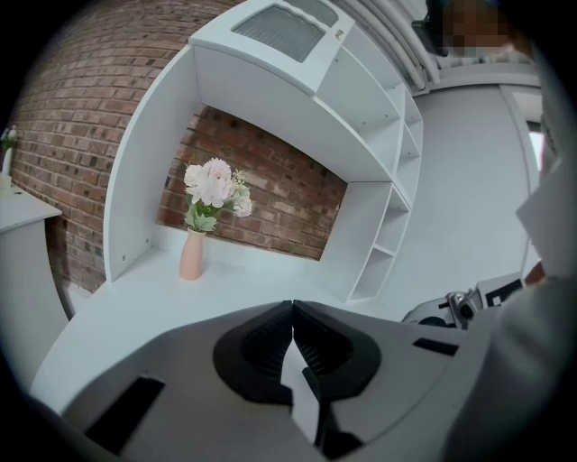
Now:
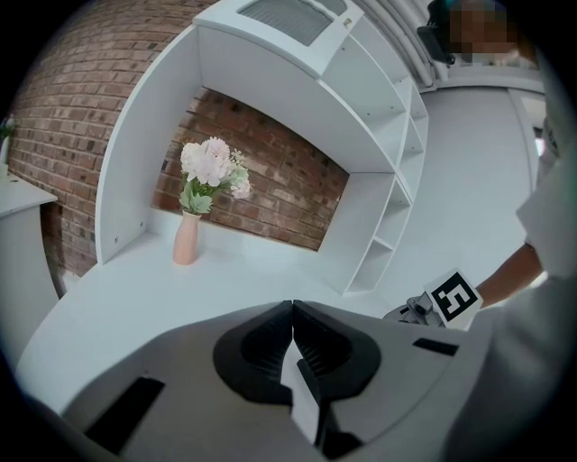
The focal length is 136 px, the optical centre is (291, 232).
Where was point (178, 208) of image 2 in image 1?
[183, 224]
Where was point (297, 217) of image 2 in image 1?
[298, 227]
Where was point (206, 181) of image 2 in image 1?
[210, 203]
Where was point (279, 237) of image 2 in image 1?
[281, 248]
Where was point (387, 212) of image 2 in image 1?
[386, 219]
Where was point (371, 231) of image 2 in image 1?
[371, 239]
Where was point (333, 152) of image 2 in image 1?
[330, 163]
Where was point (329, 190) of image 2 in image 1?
[328, 200]
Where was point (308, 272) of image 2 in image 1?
[311, 281]
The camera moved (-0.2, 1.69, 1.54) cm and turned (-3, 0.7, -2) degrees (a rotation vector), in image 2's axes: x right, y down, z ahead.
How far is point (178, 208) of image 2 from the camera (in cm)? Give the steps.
Same point in image 1: (183, 224)
Lens distortion: too large to triangulate
Depth by eye ≈ 41.4 cm
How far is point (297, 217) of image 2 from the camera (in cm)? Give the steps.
Same point in image 1: (298, 227)
Lens distortion: small
Corrected for the turn = (298, 227) rotated by (3, -0.7, 2) degrees = (297, 220)
Parallax in y = 220 − 217 = 3 px, too small to triangulate
Depth by eye ≈ 64.8 cm
